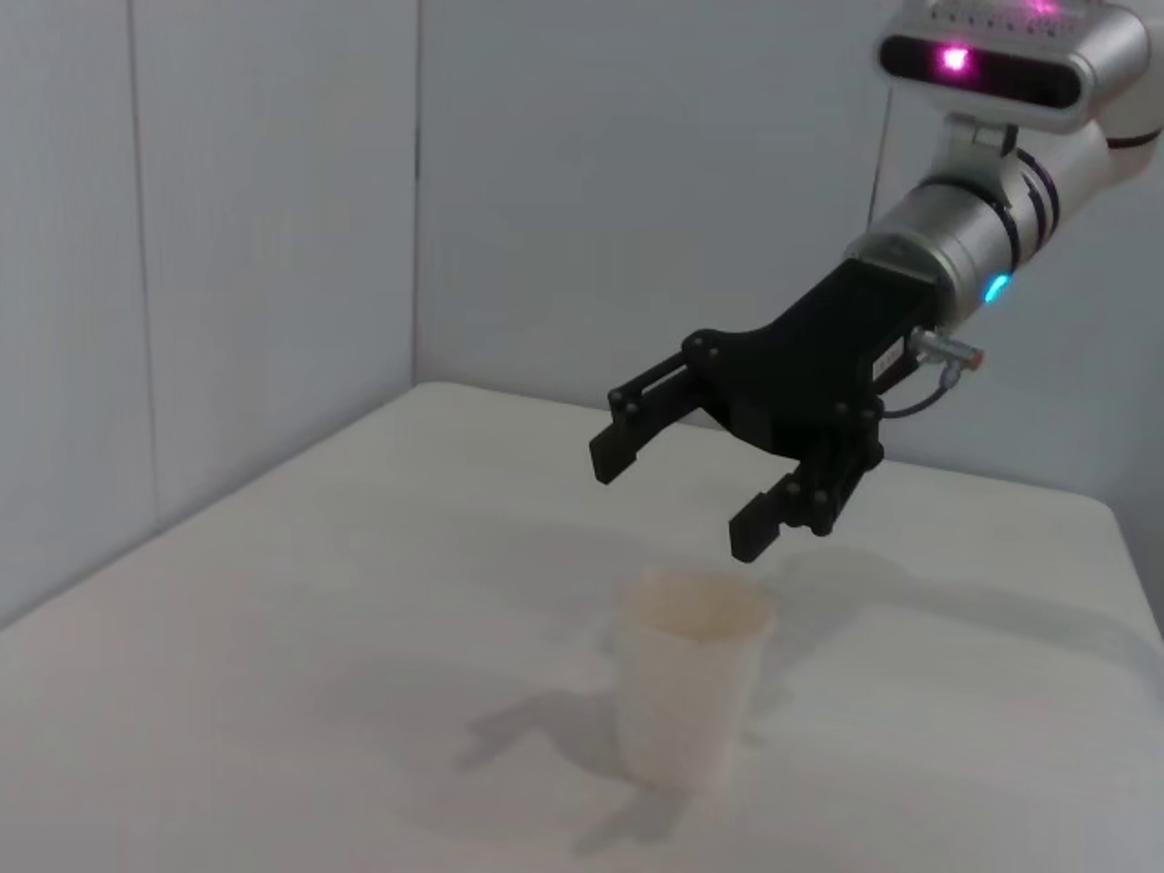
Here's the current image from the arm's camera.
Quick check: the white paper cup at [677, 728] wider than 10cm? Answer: No
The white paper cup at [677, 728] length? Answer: 3.8in
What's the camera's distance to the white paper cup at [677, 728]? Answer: 18.7in
